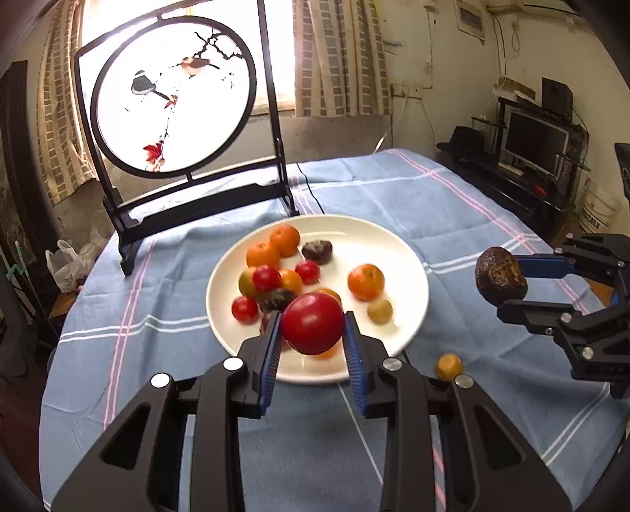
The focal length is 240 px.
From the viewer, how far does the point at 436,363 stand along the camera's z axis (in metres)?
0.202

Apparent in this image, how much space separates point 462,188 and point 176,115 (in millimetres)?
602

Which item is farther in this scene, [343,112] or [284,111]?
[284,111]

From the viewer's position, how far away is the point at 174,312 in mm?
283

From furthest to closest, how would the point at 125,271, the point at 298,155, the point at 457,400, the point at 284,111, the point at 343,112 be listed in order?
the point at 298,155 > the point at 284,111 > the point at 343,112 > the point at 125,271 > the point at 457,400

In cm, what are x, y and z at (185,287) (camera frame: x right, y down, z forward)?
(-18.5, 4.1, 32.0)

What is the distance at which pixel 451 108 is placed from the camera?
1.020 m

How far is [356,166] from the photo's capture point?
2.018 ft

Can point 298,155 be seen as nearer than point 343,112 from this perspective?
No

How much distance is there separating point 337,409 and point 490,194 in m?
1.111

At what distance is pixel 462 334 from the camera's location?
22.3cm

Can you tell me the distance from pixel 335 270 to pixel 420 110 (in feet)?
3.970

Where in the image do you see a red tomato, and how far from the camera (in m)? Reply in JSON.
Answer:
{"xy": [313, 323], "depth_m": 0.103}

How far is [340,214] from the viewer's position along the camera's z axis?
437 mm

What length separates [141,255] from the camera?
0.394 metres

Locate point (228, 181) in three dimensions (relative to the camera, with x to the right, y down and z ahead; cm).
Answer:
(-21.8, -20.4, 59.0)

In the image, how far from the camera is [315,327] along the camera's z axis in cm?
10.3

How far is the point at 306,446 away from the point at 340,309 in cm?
14.2
